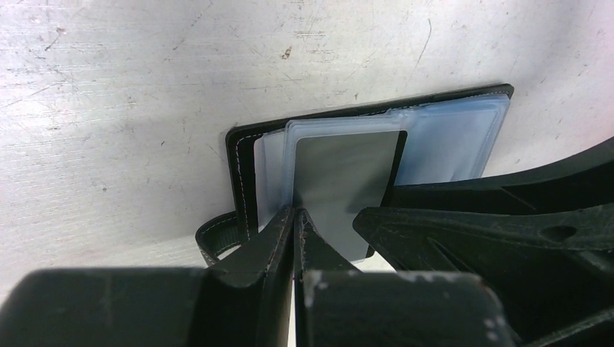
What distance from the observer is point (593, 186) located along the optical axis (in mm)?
124

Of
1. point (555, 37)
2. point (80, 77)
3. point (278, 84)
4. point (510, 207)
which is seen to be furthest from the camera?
point (555, 37)

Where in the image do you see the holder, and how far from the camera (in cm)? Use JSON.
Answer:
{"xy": [243, 167], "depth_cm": 12.9}

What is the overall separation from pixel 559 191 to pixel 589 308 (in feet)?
0.162

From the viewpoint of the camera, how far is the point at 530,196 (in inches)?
5.40

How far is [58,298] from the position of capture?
0.031 metres

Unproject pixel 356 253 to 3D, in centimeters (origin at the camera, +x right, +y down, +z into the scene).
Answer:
(3.1, 4.5, 18.8)

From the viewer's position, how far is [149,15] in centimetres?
9.1

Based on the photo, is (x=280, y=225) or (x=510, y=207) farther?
(x=510, y=207)

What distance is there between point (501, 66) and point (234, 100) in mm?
143

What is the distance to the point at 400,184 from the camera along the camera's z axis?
172mm

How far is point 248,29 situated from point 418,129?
9.5 cm

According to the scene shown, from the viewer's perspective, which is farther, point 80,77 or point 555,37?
point 555,37

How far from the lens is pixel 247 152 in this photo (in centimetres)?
12.7

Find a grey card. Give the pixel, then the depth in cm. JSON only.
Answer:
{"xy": [347, 181], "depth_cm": 15.4}

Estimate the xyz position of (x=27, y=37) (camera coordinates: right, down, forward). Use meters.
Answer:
(-0.074, -0.037, 0.083)

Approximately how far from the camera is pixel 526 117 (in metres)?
0.202

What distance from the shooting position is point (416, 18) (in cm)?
12.8

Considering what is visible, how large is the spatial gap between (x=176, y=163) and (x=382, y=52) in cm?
9.5
